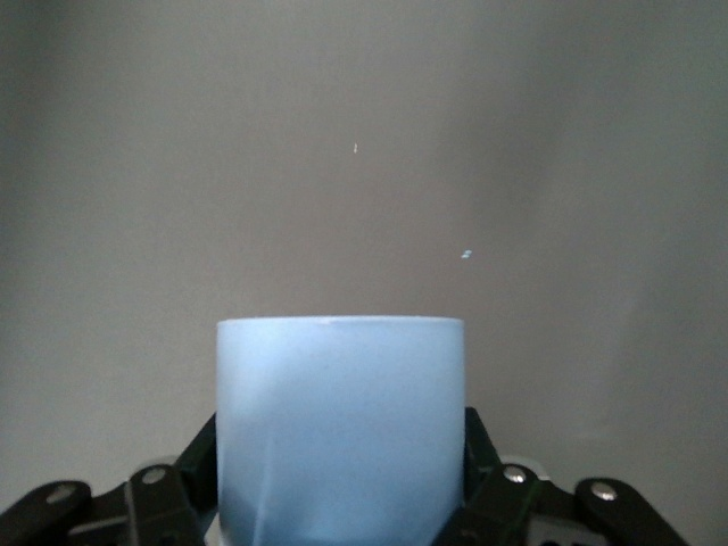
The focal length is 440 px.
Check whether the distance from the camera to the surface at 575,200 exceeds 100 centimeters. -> no
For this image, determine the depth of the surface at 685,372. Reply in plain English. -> From the viewpoint of this photo, the surface at 685,372 is 50.5 centimeters away.
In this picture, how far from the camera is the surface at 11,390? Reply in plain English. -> The depth of the surface at 11,390 is 46.9 centimeters.
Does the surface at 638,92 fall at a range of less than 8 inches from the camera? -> no
